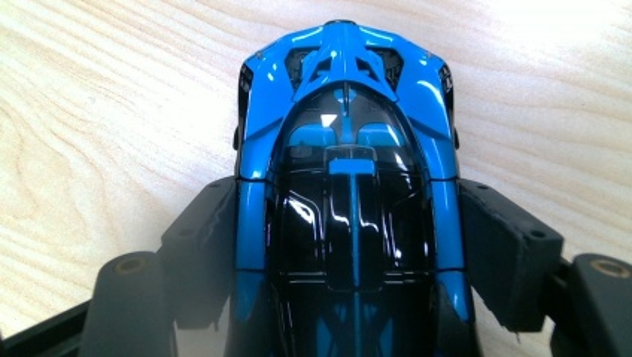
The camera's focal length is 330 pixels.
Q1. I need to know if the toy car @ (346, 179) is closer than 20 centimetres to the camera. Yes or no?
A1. Yes.

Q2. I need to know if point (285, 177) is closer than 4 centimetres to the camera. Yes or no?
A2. No.

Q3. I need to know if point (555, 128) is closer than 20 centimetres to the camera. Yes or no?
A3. Yes.

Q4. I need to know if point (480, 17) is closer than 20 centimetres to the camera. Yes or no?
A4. Yes.

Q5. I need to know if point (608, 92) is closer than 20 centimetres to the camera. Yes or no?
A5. Yes.

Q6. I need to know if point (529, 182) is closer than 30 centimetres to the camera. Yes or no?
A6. Yes.

